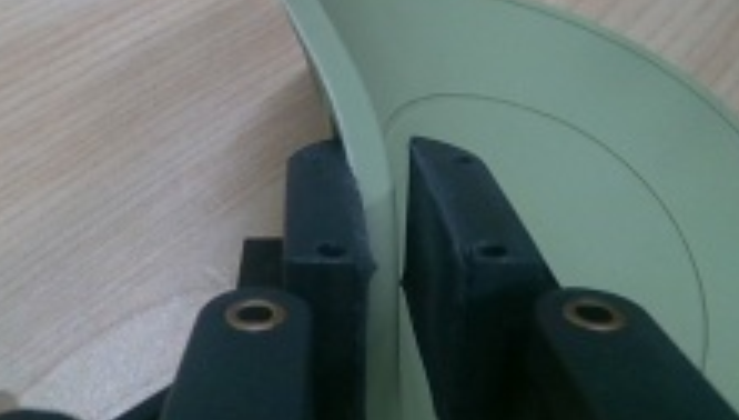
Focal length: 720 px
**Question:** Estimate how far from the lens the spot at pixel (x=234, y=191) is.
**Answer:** 0.165 metres.

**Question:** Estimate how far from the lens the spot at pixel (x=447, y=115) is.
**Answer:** 0.166 metres.

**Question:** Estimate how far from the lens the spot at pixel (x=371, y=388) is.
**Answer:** 0.088 metres.

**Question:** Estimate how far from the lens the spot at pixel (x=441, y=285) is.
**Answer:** 0.085 metres.

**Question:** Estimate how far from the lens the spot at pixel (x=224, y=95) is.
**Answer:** 0.175 metres.

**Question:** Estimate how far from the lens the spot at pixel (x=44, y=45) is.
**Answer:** 0.170 metres.

